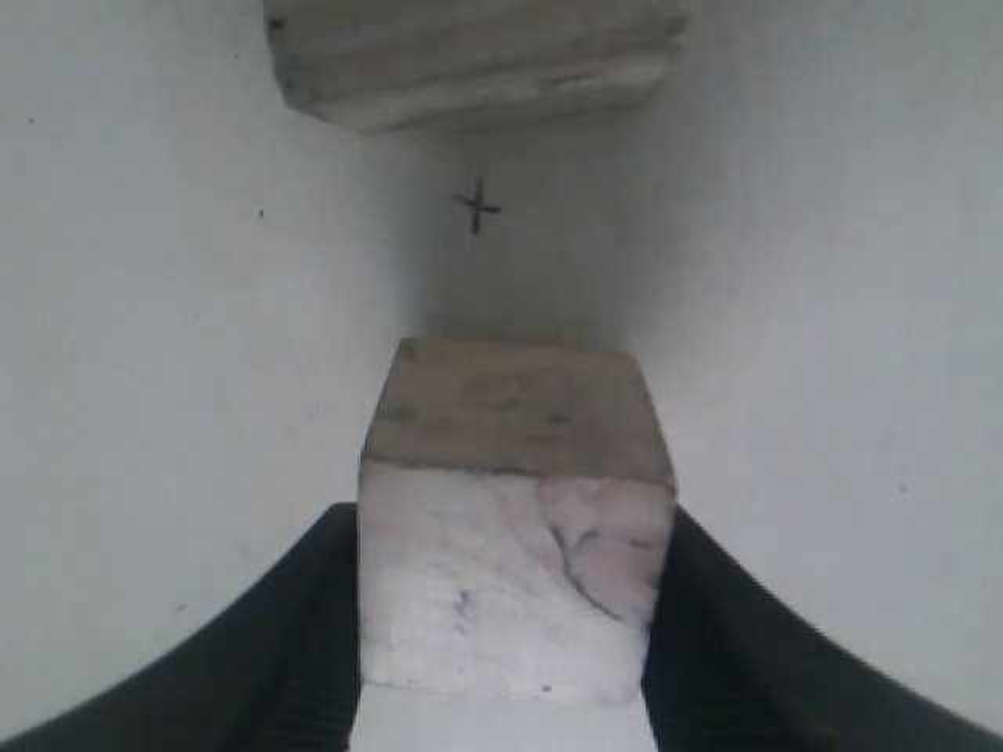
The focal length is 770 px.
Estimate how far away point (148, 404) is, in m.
0.165
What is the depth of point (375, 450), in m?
0.097
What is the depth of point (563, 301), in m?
0.148
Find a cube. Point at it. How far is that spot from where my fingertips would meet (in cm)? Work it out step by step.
Where the fingertips would meet: at (495, 550), depth ≈ 12.0 cm
Cube: at (517, 486), depth ≈ 9.4 cm
Ahead = object depth − fingertip depth = 9.4 − 12.0 = -2.6 cm
Right of the fingertips ≈ 0.3 cm
Down from the fingertips ≈ -1.5 cm
Total distance = √(ahead² + right² + down²) = √((-2.6)² + 0.3² + (-1.5)²) = 3.0 cm
